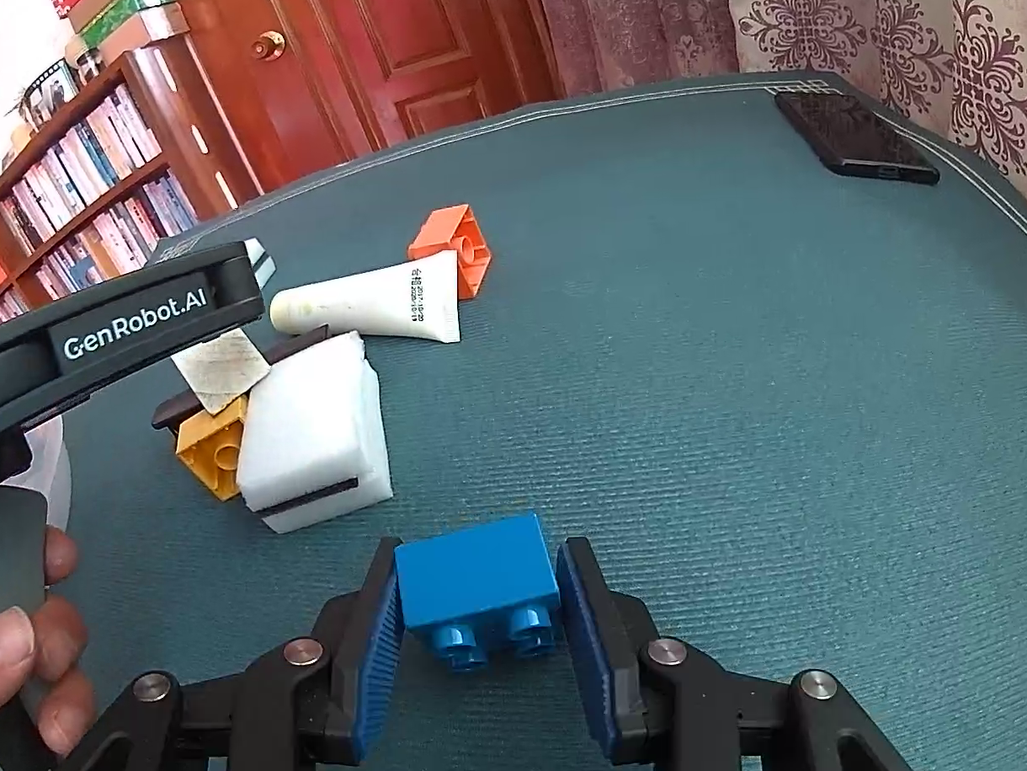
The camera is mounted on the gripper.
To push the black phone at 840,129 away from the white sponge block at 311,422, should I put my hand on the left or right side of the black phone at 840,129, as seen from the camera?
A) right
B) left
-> B) left
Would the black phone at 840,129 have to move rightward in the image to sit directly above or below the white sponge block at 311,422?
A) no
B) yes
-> A) no
